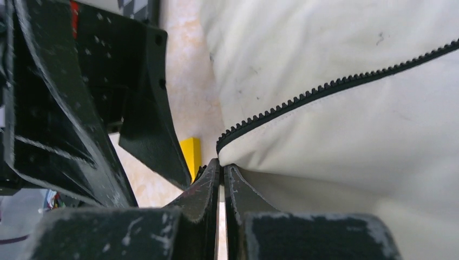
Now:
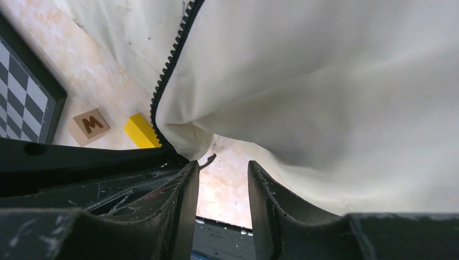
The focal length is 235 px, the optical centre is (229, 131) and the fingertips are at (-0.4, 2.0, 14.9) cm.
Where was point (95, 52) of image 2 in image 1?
[205, 79]
